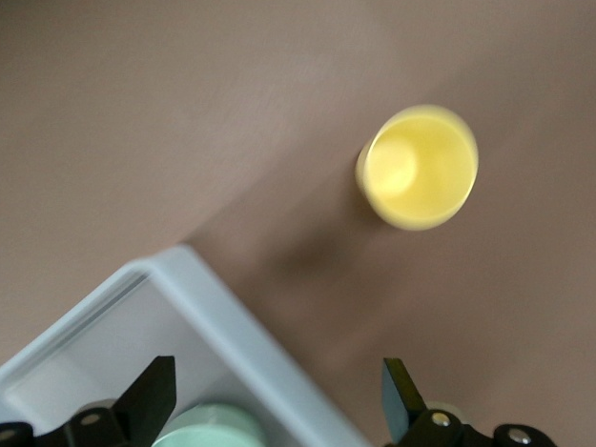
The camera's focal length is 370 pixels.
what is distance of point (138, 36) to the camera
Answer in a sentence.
The estimated depth of point (138, 36) from the camera is 29.7 centimetres.
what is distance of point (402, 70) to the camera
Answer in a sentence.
The estimated depth of point (402, 70) from the camera is 31.2 centimetres.
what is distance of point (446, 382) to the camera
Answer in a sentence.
The estimated depth of point (446, 382) from the camera is 36.0 centimetres.
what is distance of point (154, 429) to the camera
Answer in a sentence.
The estimated depth of point (154, 429) from the camera is 13.1 centimetres.
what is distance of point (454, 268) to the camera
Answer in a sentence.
The estimated depth of point (454, 268) from the camera is 34.2 centimetres.
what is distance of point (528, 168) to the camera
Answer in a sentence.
The estimated depth of point (528, 168) from the camera is 33.1 centimetres.
